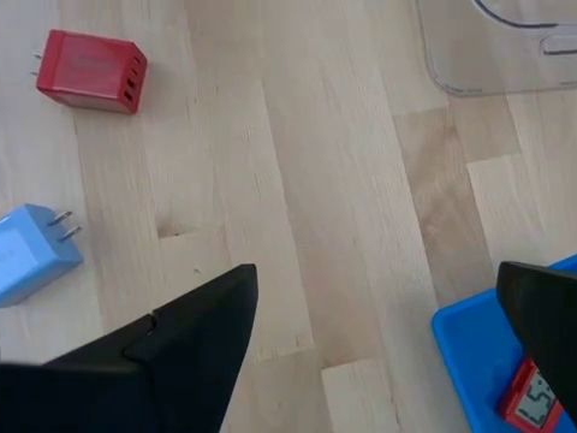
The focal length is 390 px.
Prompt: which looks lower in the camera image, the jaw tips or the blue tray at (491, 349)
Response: The blue tray at (491, 349).

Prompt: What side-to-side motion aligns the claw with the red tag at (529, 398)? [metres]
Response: Right by 0.12 m.

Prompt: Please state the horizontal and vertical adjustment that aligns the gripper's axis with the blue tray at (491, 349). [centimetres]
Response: Right by 9 cm and down by 13 cm.

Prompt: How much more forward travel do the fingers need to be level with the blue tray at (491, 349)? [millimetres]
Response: Approximately 135 mm.

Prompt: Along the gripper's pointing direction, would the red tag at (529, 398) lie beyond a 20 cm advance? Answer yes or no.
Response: No.

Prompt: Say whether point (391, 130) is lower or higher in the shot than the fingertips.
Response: Higher.

